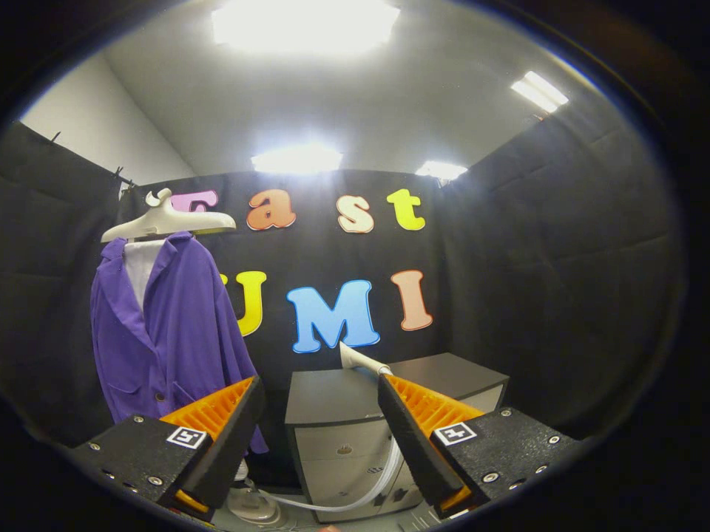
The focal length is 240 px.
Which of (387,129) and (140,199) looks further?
(387,129)

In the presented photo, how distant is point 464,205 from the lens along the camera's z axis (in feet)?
3.899

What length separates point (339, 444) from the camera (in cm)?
35.7

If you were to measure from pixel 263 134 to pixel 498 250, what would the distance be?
9.840 ft

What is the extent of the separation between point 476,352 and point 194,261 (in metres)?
1.149

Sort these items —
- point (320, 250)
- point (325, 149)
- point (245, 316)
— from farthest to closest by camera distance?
point (325, 149) > point (320, 250) > point (245, 316)

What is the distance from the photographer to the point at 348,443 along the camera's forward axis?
36.1 centimetres

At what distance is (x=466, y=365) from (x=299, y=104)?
2969 mm

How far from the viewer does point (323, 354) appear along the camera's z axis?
2.998ft

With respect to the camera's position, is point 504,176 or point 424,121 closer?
point 504,176

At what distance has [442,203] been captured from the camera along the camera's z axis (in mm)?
1303

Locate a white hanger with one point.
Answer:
(168, 221)

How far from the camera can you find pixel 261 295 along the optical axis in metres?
0.930

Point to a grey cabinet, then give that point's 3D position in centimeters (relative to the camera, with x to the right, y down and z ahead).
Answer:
(342, 420), at (-1.2, 33.2, 36.8)

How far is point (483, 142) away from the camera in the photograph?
9.239ft

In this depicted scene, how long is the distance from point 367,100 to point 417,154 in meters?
1.387

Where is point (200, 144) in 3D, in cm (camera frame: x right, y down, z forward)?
(-197.0, -192.6, 235.6)

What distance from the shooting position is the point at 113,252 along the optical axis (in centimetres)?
33.9

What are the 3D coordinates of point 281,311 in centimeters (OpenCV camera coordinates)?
(-29.4, 21.1, 93.1)

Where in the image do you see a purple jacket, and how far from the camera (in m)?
[170,332], 0.343 m
